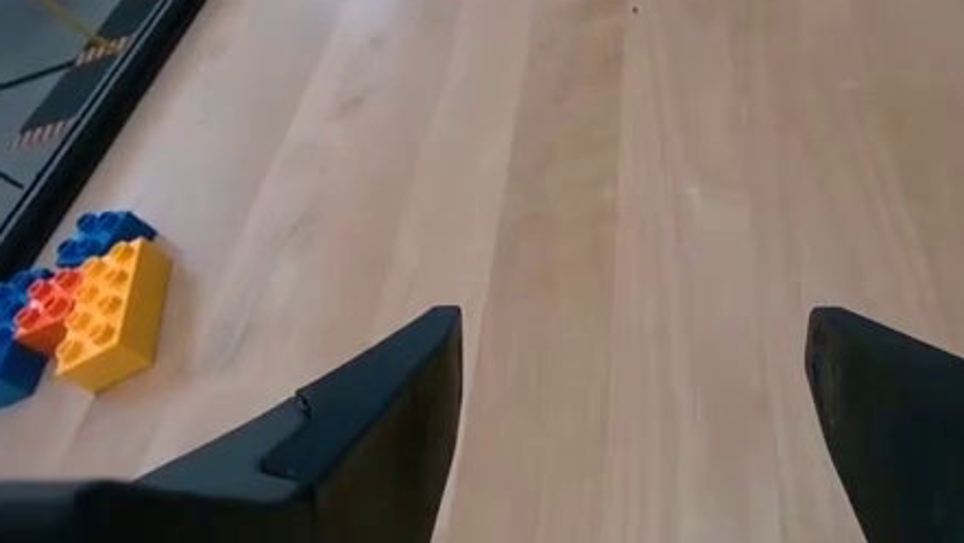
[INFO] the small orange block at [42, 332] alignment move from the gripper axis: left: 9.8 in, down: 3.8 in
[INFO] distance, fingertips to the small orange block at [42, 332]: 12.8 in
